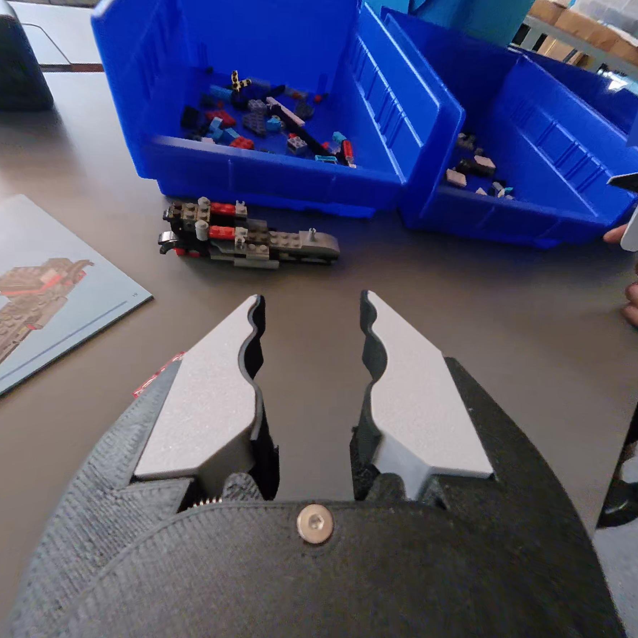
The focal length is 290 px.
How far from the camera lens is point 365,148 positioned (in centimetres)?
31.0

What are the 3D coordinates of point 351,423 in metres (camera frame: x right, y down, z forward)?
(0.019, 0.063, 0.171)

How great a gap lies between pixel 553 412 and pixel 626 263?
0.303 meters

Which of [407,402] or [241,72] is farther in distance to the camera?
[241,72]

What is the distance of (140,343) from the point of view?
167 mm

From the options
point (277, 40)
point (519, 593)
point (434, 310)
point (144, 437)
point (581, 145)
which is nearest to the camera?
point (519, 593)

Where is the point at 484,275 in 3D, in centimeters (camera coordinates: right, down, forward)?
(16.1, -4.1, 28.7)

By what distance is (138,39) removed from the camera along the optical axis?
8.04 inches

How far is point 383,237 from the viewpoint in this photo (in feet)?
0.921

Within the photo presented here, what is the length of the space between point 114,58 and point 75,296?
136mm

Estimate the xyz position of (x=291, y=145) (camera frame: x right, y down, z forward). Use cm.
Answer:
(-2.9, -18.2, 31.3)

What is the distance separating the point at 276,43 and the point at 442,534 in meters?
0.501

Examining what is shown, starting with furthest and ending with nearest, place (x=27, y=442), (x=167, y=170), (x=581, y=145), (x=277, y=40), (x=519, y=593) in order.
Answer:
(x=277, y=40), (x=581, y=145), (x=167, y=170), (x=27, y=442), (x=519, y=593)

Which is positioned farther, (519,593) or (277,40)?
(277,40)

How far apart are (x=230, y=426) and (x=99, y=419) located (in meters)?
0.114

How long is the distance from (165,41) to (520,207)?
0.350 metres

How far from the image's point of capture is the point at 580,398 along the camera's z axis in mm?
228

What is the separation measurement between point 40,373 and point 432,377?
18.7cm

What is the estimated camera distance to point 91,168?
0.235m

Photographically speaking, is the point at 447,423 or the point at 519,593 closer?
the point at 519,593

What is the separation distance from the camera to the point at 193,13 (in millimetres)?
340

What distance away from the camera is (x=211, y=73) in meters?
0.377

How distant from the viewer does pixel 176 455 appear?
64 millimetres
